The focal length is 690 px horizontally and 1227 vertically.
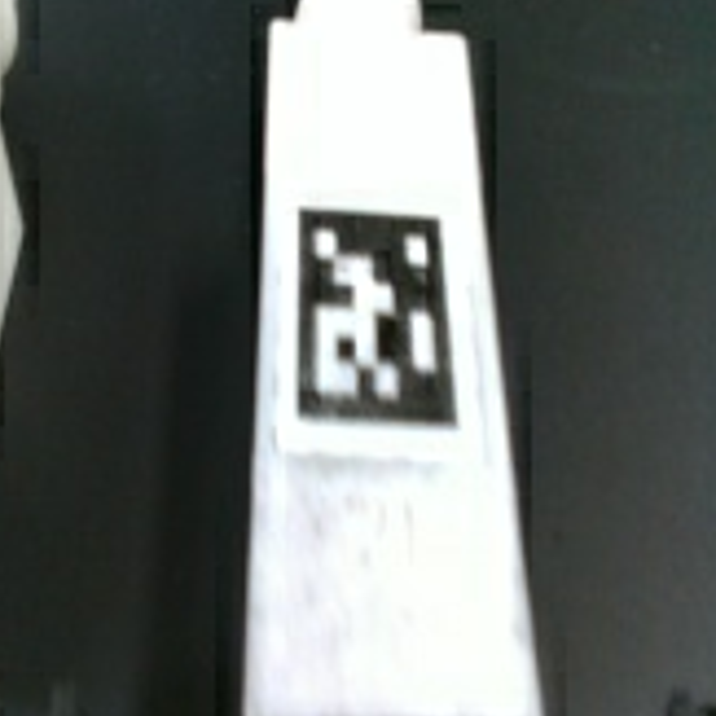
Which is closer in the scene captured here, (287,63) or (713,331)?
(287,63)

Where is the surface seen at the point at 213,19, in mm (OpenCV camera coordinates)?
(-32, -41, 151)

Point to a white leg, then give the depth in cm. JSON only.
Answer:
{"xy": [379, 406], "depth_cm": 8.0}

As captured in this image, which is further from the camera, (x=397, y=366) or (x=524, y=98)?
(x=524, y=98)

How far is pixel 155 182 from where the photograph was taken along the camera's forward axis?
0.132 m

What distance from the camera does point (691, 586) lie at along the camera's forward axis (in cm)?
11.2

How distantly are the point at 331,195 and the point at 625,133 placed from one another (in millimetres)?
84

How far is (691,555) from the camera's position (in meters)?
0.114

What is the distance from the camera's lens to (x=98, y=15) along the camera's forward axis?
5.81 inches

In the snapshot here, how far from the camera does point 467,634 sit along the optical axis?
2.77 inches

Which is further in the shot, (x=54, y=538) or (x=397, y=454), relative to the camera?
(x=54, y=538)

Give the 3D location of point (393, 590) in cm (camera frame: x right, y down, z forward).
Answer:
(0.4, 1.3, 7.1)

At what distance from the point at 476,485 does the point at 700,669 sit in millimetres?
52

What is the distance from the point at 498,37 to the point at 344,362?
9.2 cm

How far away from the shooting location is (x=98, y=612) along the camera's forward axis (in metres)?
0.100

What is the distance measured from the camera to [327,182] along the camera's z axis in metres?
0.093

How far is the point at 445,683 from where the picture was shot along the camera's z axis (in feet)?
0.223

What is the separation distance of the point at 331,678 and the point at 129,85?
9.9 cm
